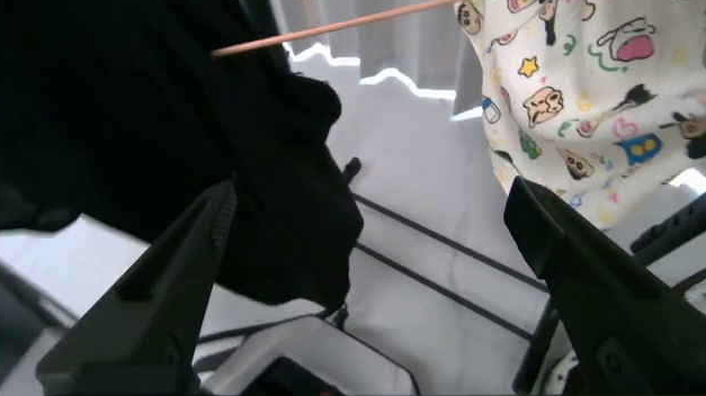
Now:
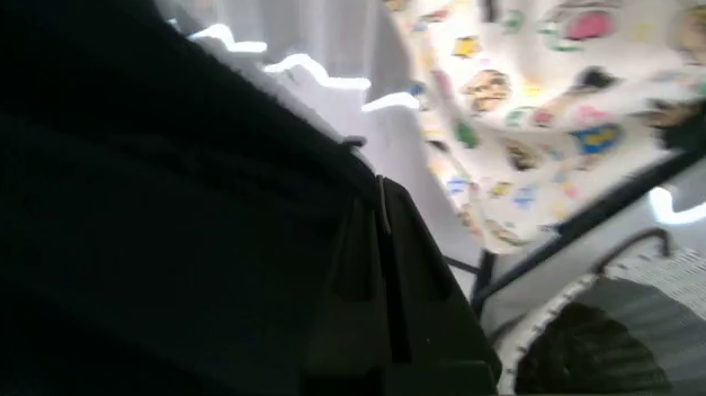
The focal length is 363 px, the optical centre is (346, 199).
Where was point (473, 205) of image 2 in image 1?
hidden
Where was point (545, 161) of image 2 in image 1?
[596, 170]
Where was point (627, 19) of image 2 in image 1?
[666, 43]
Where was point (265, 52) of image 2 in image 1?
[359, 66]
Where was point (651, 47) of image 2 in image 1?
[686, 68]
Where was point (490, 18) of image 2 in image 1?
[549, 41]
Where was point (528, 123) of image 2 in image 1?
[573, 133]
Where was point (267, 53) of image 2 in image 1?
[361, 67]
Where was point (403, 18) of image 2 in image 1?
[478, 40]
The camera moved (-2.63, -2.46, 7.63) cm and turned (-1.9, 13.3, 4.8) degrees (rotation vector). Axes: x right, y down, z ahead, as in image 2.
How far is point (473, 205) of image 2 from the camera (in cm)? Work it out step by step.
Same point in image 1: hidden, so can't triangulate
Depth ≈ 44.7 cm
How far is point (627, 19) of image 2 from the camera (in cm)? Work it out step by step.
Same point in image 1: (666, 43)
Lens distortion: small
Corrected for the turn = (666, 43) rotated by (1.9, -13.3, -4.8) degrees = (531, 33)
Disparity in x = 531 - 627 = -96 px
Pixels from centre = 531 - 346 = 185 px
Depth = (focal length × move right - pixels from centre × move ahead) / disparity = (363 × (-2.63) - 185 × 7.63) / (-96) = (-954.69 - 1411.55) / (-96) = -2366.24 / (-96) = 24.6 cm
